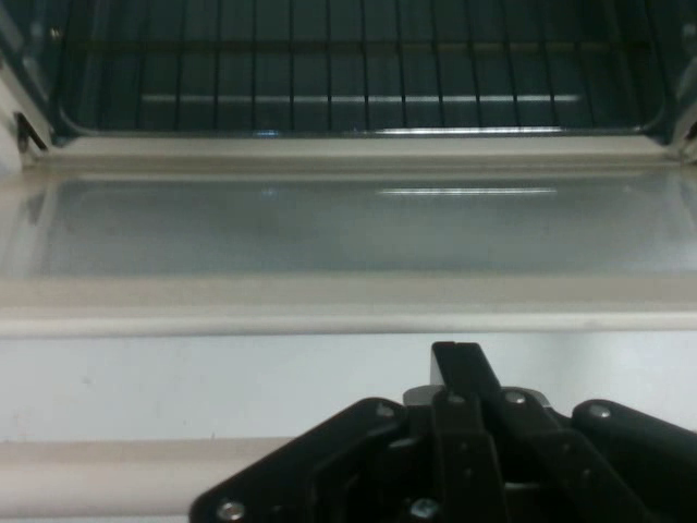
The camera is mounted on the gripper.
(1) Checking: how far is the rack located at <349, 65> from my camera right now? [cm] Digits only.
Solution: 45
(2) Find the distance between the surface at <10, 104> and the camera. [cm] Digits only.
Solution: 35
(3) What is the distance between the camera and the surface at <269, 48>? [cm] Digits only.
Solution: 45
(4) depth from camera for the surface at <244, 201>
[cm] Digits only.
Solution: 41
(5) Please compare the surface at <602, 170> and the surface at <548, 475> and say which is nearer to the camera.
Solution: surface at <548, 475>
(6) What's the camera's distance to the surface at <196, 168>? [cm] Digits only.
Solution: 41
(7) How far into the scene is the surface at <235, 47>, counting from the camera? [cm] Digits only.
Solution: 45
